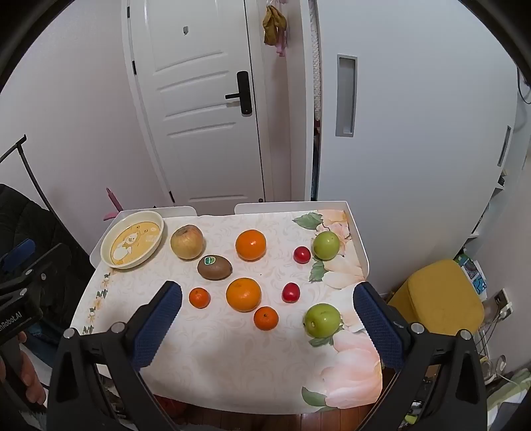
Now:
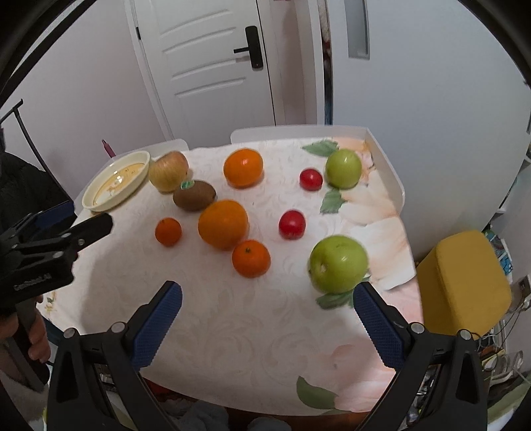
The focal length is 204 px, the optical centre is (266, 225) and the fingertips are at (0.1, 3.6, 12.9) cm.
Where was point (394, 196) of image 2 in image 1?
[362, 265]
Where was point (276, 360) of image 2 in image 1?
[287, 380]
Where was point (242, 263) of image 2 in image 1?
[261, 323]
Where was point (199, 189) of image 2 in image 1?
[220, 264]
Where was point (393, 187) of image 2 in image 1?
[362, 258]
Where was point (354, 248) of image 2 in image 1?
[332, 313]
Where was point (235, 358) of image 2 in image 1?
[261, 381]
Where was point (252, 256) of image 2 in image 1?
[268, 319]
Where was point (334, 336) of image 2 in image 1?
[321, 362]
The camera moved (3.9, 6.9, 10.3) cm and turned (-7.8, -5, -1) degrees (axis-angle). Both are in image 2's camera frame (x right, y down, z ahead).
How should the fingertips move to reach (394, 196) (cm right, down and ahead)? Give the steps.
Same point in image 1: (362, 265)
Lens distortion: too large to triangulate
Depth ≈ 22.7 cm
Right of the camera ≈ 16.7 cm
Down from the camera ≈ -3.9 cm
Offset = (right, down, depth) - fingertips = (16.7, -3.9, 22.7) - (0.1, 3.6, 12.9) = (16.6, -7.5, 9.8) cm
If I closed now, would that point be between the fingertips? no
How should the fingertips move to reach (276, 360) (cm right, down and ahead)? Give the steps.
Same point in image 1: (287, 380)
Lens distortion: too large to triangulate
Depth ≈ 14.7 cm
Right of the camera ≈ 0.9 cm
Down from the camera ≈ 11.6 cm
Offset = (right, down, depth) - fingertips = (0.9, 11.6, 14.7) - (0.1, 3.6, 12.9) = (0.8, 8.0, 1.8) cm
If I closed now, would that point be between the fingertips? no
